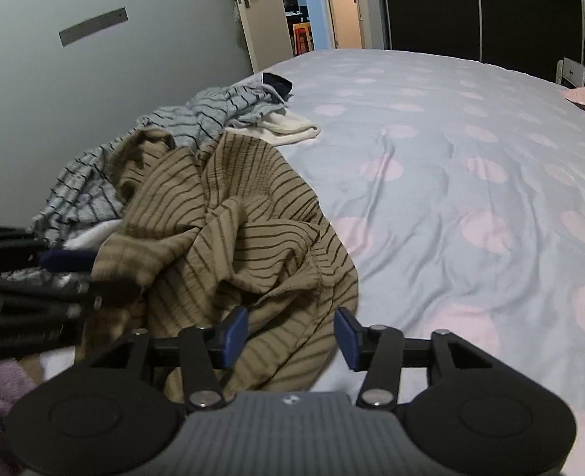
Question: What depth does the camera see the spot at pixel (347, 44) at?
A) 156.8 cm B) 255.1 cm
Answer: B

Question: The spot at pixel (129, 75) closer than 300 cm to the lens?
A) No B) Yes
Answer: B

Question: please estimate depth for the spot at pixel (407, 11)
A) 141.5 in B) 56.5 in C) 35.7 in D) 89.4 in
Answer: B

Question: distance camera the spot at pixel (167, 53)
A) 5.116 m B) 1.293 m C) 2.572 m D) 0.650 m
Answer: B

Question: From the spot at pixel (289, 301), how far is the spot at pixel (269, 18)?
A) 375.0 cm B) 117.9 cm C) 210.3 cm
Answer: C

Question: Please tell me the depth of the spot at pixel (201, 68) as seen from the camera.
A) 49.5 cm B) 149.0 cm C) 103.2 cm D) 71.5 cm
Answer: B

